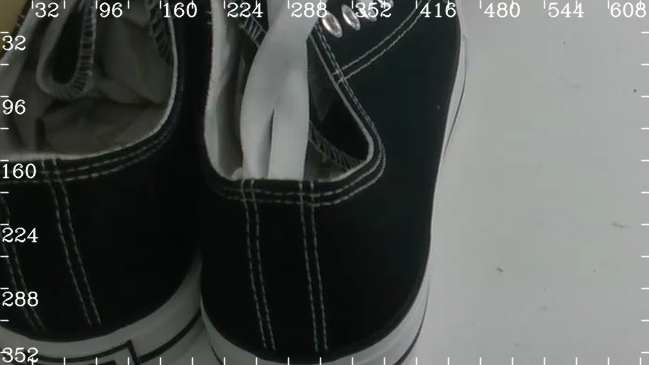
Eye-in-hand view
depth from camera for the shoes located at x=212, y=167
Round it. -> 21 centimeters
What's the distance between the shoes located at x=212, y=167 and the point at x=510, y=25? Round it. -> 26 centimeters
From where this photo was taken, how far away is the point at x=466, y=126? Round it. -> 36 centimeters
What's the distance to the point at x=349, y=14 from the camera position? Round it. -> 24 centimeters
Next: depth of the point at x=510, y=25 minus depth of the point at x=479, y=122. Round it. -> 6 centimeters
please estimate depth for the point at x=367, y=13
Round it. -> 25 centimeters
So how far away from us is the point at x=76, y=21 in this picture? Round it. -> 29 centimeters
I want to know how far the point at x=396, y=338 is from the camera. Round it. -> 24 centimeters
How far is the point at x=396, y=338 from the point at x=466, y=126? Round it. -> 15 centimeters
